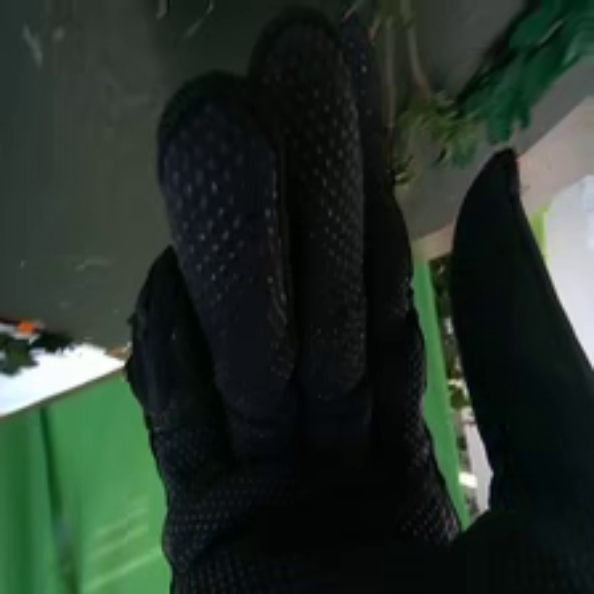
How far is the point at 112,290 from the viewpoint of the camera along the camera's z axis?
227mm

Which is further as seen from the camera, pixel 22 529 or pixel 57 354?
pixel 22 529

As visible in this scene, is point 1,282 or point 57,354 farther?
point 57,354

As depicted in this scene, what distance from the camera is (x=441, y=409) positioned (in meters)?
1.32

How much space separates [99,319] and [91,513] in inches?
47.28

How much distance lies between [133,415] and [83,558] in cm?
33.9

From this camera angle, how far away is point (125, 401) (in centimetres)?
122.0

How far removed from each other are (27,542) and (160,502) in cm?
46.8

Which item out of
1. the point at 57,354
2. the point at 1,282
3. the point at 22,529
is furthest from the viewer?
the point at 22,529

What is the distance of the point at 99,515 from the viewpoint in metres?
1.16

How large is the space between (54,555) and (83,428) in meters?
0.27

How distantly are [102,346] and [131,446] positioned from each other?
1.06m

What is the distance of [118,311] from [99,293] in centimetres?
4.1

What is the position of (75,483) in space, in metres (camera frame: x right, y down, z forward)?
(-0.879, 0.416, 1.163)

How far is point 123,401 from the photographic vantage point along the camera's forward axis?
4.000 ft

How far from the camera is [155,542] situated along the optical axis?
1182mm

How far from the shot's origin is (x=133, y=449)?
47.41 inches

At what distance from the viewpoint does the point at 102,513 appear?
1.16 metres

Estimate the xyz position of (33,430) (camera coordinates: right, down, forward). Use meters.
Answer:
(-1.042, 0.298, 1.161)

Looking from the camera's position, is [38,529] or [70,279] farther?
[38,529]

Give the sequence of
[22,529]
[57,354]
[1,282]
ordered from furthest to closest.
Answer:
[22,529]
[57,354]
[1,282]

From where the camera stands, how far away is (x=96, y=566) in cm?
114.4

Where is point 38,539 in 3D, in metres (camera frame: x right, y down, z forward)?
(-0.986, 0.519, 1.122)
